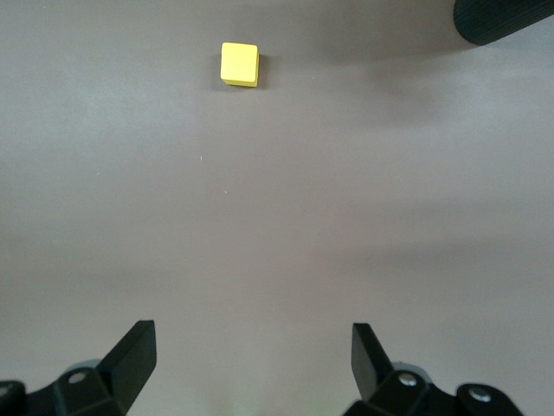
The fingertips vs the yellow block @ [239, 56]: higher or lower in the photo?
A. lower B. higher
A. lower
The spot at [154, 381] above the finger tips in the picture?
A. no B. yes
A. no
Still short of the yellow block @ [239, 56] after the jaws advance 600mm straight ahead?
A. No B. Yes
A. No
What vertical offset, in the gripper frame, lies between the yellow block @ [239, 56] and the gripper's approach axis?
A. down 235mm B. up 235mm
B. up 235mm
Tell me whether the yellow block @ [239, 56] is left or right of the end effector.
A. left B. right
A. left
